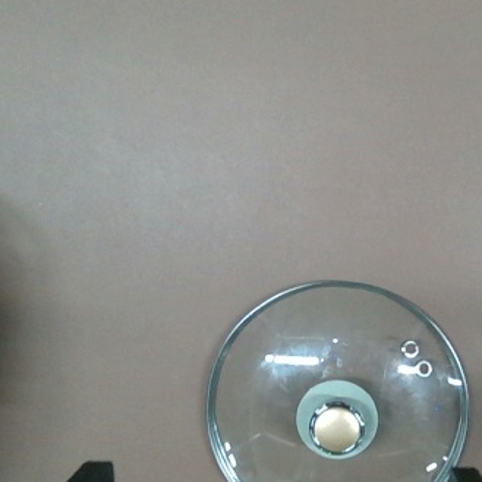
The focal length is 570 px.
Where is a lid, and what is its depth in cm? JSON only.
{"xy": [337, 412], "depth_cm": 46.7}
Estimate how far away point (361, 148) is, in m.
0.51
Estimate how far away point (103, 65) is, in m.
0.51
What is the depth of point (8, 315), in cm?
53.1
